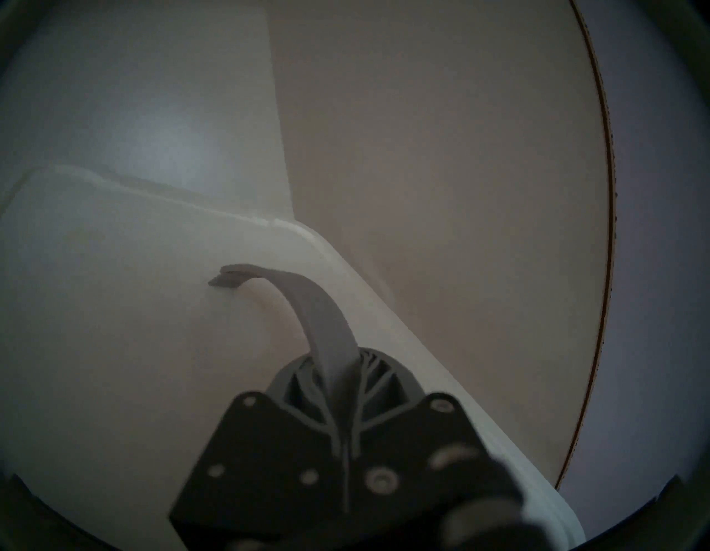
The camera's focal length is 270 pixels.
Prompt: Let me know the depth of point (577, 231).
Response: 16.0 cm.

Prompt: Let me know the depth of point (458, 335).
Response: 27.4 cm.

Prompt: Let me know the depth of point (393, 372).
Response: 9.8 cm.

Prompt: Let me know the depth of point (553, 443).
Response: 19.8 cm.

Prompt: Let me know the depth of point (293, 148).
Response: 50.2 cm.

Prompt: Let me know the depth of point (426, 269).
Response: 29.1 cm.

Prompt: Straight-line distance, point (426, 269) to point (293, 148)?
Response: 36.9 cm.

